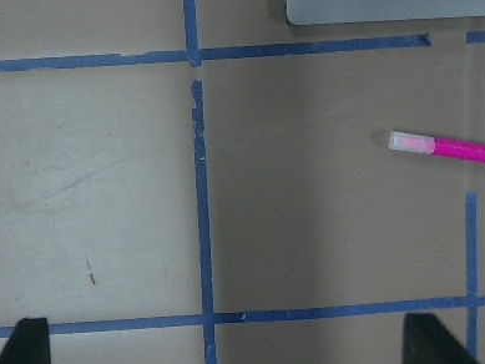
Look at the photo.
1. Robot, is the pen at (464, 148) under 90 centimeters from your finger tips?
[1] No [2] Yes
2
